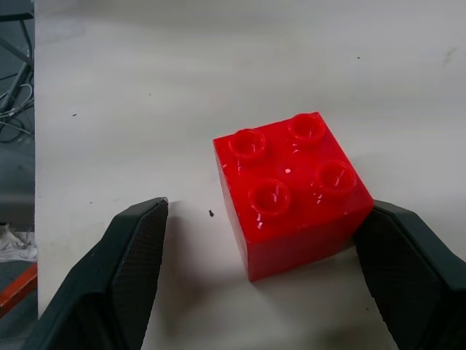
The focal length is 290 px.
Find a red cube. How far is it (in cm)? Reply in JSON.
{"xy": [291, 189], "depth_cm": 7.3}
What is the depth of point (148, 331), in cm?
8.4
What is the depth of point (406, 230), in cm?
7.1
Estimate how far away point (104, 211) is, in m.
0.10
